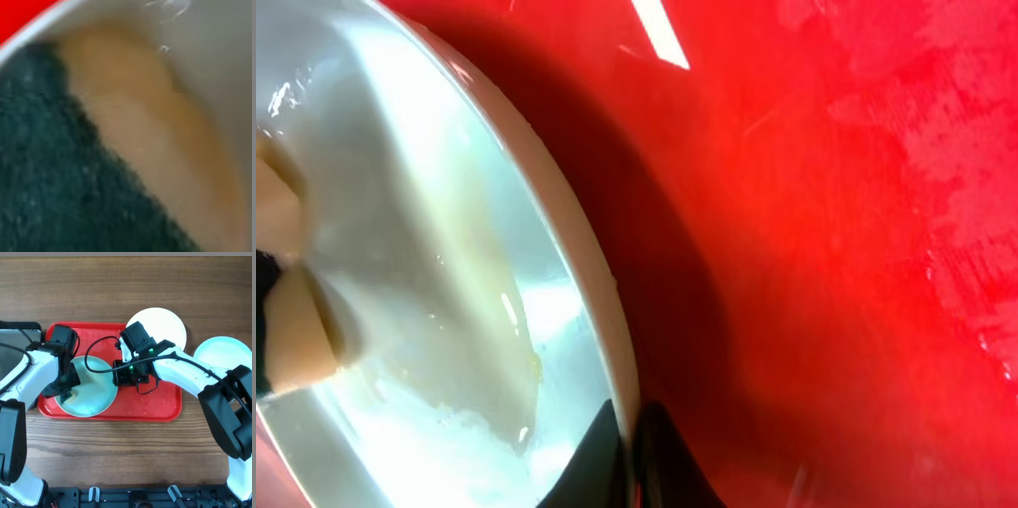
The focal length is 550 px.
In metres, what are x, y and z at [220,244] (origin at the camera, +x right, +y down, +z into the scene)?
(0.016, 0.021, 0.106)

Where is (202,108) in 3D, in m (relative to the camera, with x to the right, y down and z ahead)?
(0.012, -0.003, 0.098)

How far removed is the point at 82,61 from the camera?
8.7cm

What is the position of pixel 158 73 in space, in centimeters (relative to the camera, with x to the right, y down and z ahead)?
(0.5, -0.9, 9.2)

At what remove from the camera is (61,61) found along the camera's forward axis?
8.6 centimetres

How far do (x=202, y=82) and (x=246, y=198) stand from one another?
0.023 m

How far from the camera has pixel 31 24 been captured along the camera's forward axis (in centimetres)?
8.6

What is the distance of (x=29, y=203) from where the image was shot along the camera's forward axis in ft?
0.269

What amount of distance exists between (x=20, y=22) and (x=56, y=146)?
2.2 centimetres

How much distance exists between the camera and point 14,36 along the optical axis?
8.7 centimetres

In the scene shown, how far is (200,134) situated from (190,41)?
16 millimetres

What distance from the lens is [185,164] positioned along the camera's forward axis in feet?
0.318

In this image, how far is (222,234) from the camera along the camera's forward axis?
0.106m

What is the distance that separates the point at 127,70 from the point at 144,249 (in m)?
0.029

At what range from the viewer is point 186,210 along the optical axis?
0.099 m

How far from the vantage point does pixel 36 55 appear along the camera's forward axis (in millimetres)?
85
